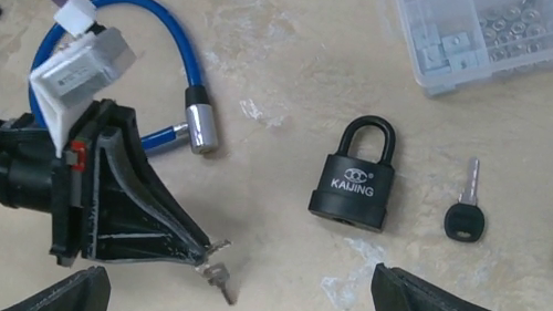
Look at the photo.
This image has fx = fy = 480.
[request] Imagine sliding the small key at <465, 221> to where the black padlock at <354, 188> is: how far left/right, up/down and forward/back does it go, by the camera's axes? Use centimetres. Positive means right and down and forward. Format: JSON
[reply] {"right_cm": -8, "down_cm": -2, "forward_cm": 1}
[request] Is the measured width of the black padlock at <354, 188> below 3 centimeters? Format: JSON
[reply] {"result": false}
